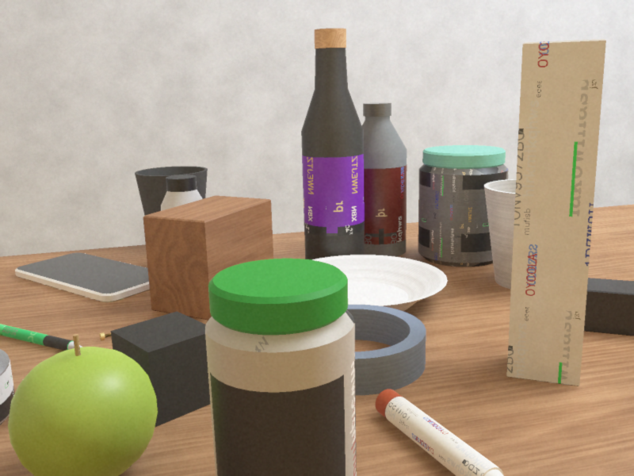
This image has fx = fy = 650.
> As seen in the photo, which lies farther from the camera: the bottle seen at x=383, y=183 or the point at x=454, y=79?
the point at x=454, y=79
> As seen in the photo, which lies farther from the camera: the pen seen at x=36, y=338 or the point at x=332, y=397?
the pen seen at x=36, y=338
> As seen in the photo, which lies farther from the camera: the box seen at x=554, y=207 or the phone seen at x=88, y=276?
the phone
